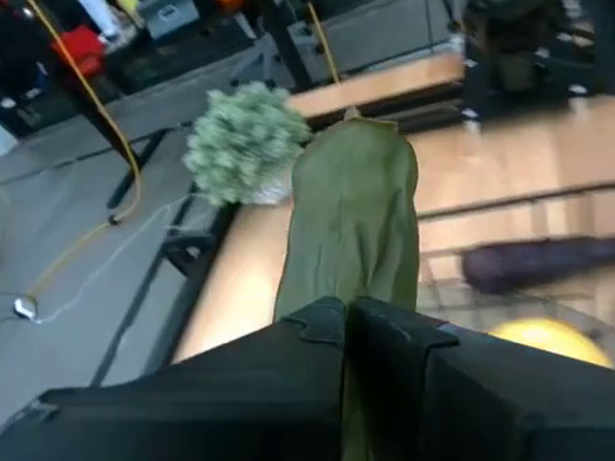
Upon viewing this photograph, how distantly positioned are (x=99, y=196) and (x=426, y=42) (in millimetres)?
2126

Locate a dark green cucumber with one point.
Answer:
(350, 225)

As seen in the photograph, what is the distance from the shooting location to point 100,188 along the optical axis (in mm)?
2871

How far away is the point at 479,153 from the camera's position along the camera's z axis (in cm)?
51.3

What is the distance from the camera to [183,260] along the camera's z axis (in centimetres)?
59.3

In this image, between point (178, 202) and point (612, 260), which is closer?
point (612, 260)

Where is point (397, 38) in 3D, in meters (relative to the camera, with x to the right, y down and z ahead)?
(0.518, -1.106, 2.602)

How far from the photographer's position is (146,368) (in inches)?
18.74

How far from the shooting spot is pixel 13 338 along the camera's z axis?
2068mm

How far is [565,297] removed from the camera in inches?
14.05

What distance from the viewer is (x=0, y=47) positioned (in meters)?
2.47

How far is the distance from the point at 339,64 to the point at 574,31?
7.682 feet

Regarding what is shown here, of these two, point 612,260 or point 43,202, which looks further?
point 43,202

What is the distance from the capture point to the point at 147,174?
9.084 ft

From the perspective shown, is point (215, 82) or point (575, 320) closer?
point (575, 320)

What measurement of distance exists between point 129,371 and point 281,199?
1.30 metres

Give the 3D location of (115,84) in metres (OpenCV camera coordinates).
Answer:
(-1.628, -1.242, 3.832)

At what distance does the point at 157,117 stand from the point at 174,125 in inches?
13.33
